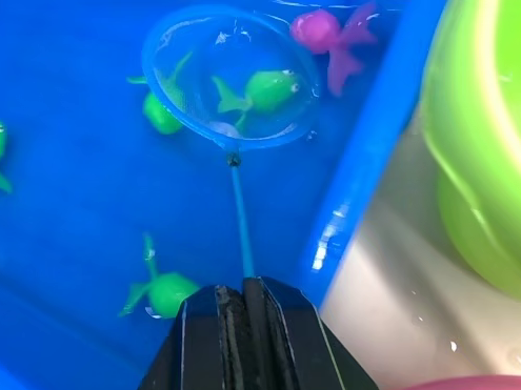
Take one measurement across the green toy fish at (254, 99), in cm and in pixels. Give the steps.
Physical size ≈ 3.1 cm
Edge pixels: (219, 103), (294, 95)
Size in pixels = √((294 - 219)² + (103 - 95)²) = 75 px
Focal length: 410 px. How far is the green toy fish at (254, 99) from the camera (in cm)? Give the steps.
Depth = focal length × physical size / size in pixels = 410 × 3.1 / 75 = 16.9 cm
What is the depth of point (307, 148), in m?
0.167
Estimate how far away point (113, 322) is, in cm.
17.7
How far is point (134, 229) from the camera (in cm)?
18.4
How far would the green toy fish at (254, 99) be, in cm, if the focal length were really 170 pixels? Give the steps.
Depth = focal length × physical size / size in pixels = 170 × 3.1 / 75 = 7.0 cm
